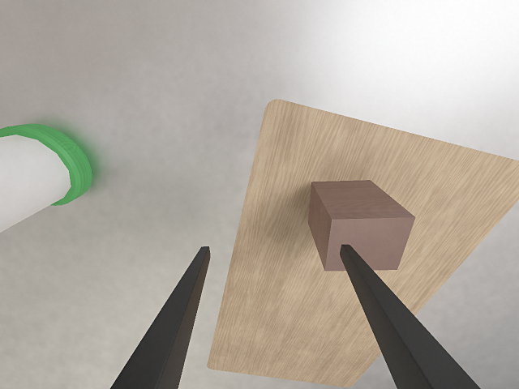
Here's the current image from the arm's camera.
Relative to the hand, does the block near (358, 224) fall on the left or right?
Answer:
right
The point at (446, 17) — how much sideways and how much up or down to line up (cm)? A rough figure will do.
Answer:
right 15 centimeters, up 15 centimeters
In the gripper frame, how far must I translate up or down so I'm aligned with the point at (445, 282) (cm)? A rough figure will do.
Answer:
down 16 centimeters
How far ahead of the fingertips, along the gripper's axis, is the block near (358, 224) (cm)? A rough figure will do.
Answer:
3 centimeters
